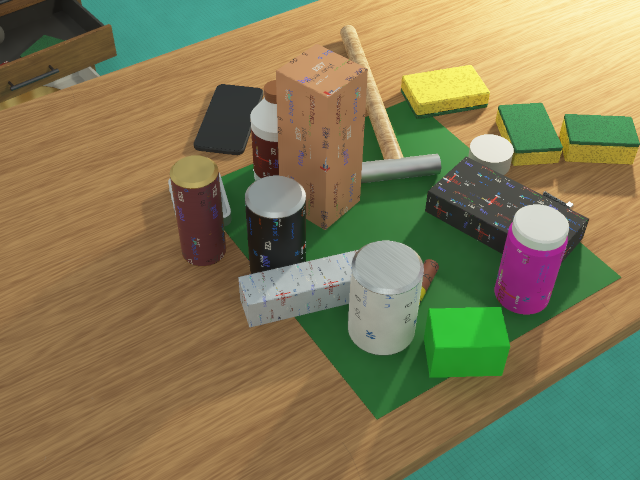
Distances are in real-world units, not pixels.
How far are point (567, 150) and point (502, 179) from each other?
12.8 centimetres

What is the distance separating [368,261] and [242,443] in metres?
0.222

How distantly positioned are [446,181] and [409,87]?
0.682 feet

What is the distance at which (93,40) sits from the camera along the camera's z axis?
2.374 metres

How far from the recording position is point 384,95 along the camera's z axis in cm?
125.7

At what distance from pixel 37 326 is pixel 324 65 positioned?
43.0 centimetres

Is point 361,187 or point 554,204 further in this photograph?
point 361,187

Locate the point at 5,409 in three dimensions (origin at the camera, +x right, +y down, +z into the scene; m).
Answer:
(-0.322, 0.174, 0.888)

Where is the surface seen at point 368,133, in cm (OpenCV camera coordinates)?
(6.7, -14.7, 119.6)

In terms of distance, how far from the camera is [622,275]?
3.354 feet

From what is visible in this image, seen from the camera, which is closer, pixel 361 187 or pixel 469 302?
pixel 469 302

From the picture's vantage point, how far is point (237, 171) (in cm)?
114.0

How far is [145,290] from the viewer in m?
0.999

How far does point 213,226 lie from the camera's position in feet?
3.217

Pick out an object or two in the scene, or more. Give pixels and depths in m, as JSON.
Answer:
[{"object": "can", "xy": [384, 297], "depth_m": 0.863}, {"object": "box", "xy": [322, 130], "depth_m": 0.957}]

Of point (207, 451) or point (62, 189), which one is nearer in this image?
point (207, 451)

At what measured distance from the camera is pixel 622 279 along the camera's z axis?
1.018 m

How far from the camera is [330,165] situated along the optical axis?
39.24 inches
